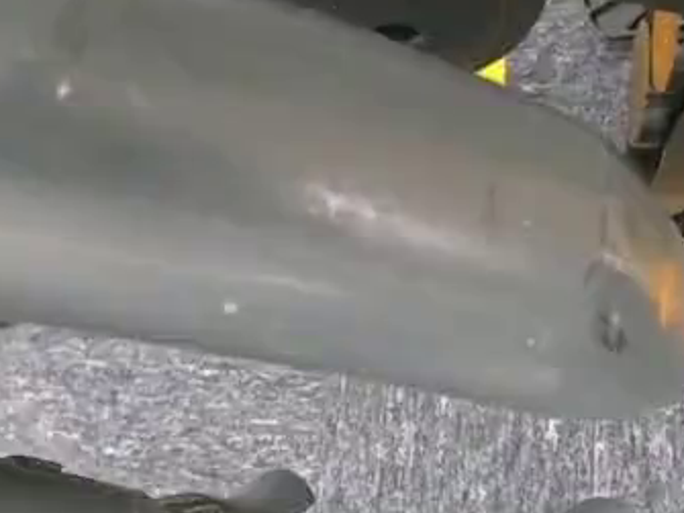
the spot at (68,407) further from lens than the spot at (366,473)
(Y/N)
Y
i need the depth for the spot at (274,389)
Answer in a sentence.
The spot at (274,389) sits about 30.4 in away.
What is the depth value of the spot at (127,436)? Tell me briefly.
About 34.1 in.
is the spot at (546,450) further away than 50 in from cam
(Y/N)
N
Judging from the image, how far is the spot at (68,407) from the spot at (274,389)? Tell me briefly.
Approximately 10.6 in.
